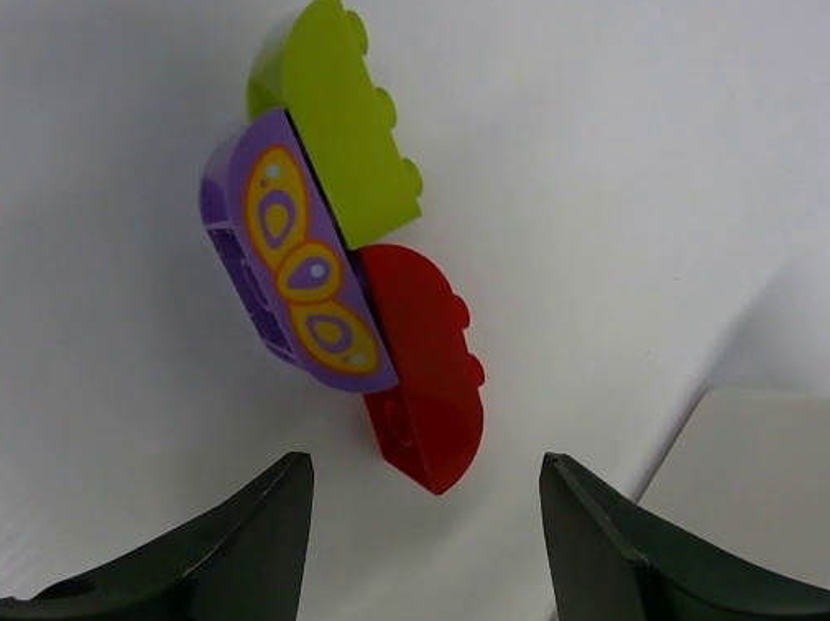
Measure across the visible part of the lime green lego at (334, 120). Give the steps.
Actual size ≈ 4.3 cm
Edge pixels: (285, 35), (397, 227)
Apparent size = sqrt((397 - 285)^2 + (227 - 35)^2) = 222 px
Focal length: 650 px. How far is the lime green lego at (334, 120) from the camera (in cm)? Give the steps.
Depth = focal length * actual size / apparent size = 650 * 4.3 / 222 = 12.6 cm
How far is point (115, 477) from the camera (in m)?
0.151
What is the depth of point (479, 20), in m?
0.173
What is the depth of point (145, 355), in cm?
14.9
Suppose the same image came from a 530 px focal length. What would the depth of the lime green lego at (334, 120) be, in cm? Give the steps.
Depth = focal length * actual size / apparent size = 530 * 4.3 / 222 = 10.3 cm
